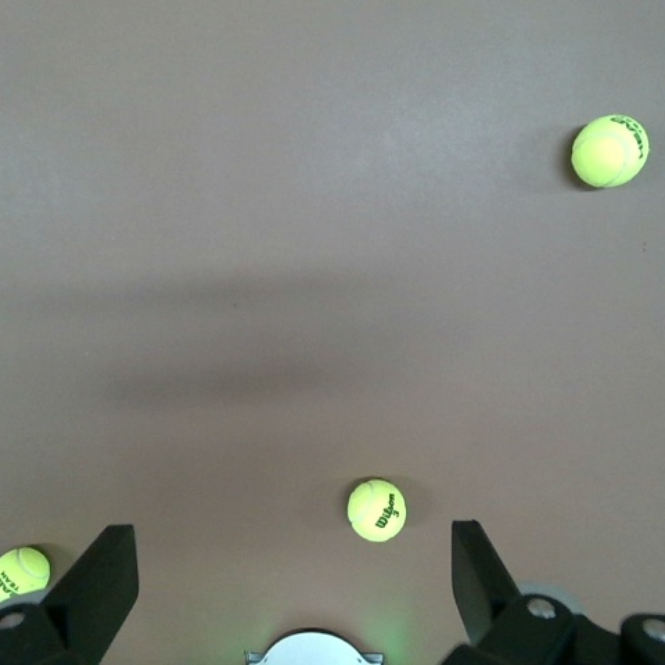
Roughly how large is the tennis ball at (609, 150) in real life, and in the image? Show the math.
Actual span ≈ 6.5 cm
Edge pixels: (585, 126), (634, 175)
Span in pixels = √((634 - 585)² + (175 - 126)²) = 69 px
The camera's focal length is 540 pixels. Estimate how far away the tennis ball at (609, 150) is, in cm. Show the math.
Depth = focal length × actual span / span in pixels = 540 × 6.5 / 69 = 50.9 cm
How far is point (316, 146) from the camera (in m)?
0.560
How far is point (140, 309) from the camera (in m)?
0.615
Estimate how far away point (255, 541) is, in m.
0.686
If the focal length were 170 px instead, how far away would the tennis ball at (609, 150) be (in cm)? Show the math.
Depth = focal length × actual span / span in pixels = 170 × 6.5 / 69 = 16.0 cm
